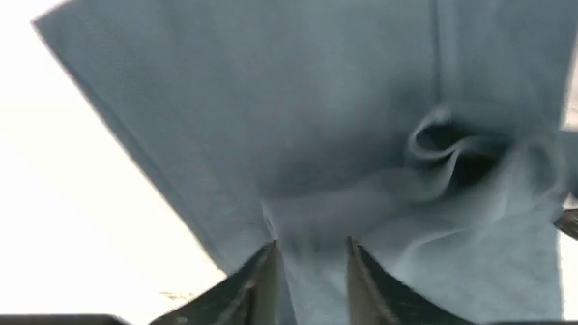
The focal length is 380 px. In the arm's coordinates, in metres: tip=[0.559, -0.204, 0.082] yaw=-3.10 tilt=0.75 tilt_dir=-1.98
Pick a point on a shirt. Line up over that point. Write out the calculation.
Shirt: at (318, 114)
Where the gripper would land: (272, 217)
Gap right in the image ≈ 0.027 m
Gap up in the image ≈ 0.052 m
Image right, in the arm's axes = (cos(yaw), sin(yaw)) = (cos(-3.10), sin(-3.10)) = (-0.999, -0.042)
Image up, in the arm's axes = (-sin(yaw), cos(yaw)) = (0.042, -0.999)
Move = gap right × image right + gap up × image up = 0.027 × (-0.999, -0.042) + 0.052 × (0.042, -0.999) = (-0.025, -0.053) m
Goal = tip + move = (0.559, -0.204) + (-0.025, -0.053) = (0.534, -0.257) m
Distance to move = √((-0.025)² + (-0.053)²) = 0.059 m
Lined up to begin with (within 0.02 m)? 0.059 ≥ 0.02, so no
